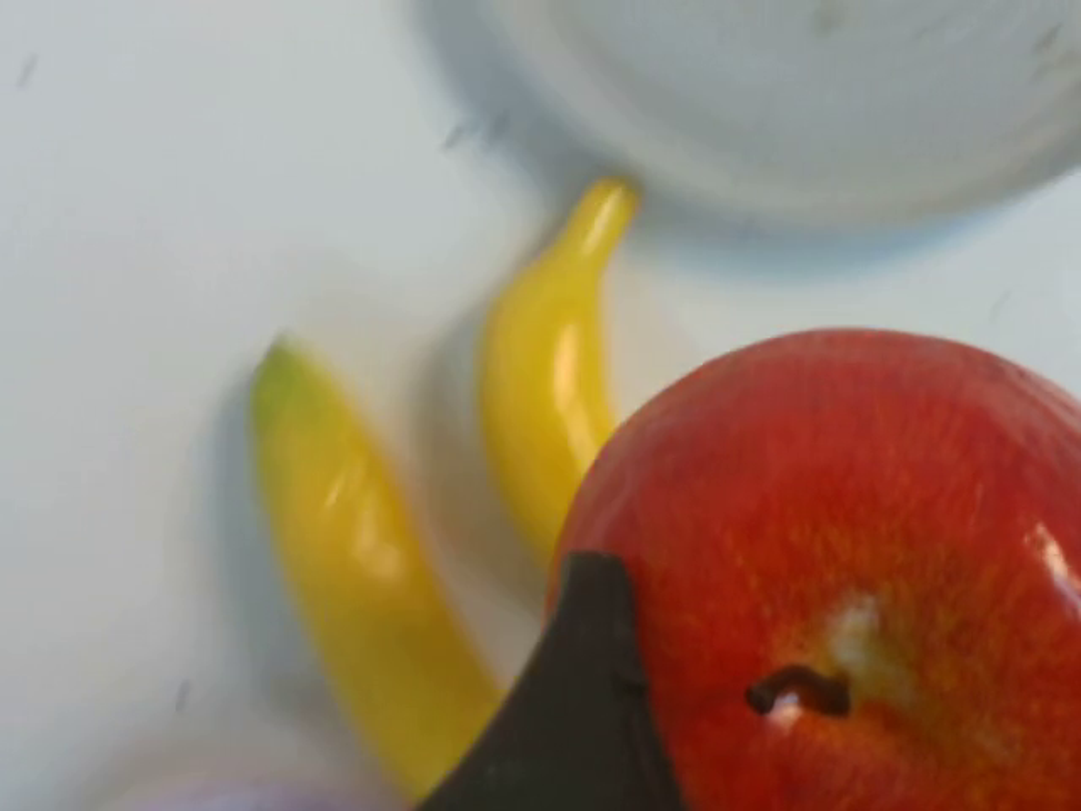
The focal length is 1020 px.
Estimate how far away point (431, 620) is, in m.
0.246
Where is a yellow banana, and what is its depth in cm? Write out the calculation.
Pixel: (407, 674)
Edge pixels: (295, 596), (415, 536)
Size in pixels = sqrt((415 - 295)^2 + (596 - 536)^2) = 134 px
Physical size ≈ 3.2 cm
Depth = focal length * physical size / size in pixels = 1020 * 3.2 / 134 = 24.4 cm
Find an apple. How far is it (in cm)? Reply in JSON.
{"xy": [838, 514], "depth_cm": 9.8}
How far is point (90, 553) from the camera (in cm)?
29.0
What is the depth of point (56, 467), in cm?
29.0
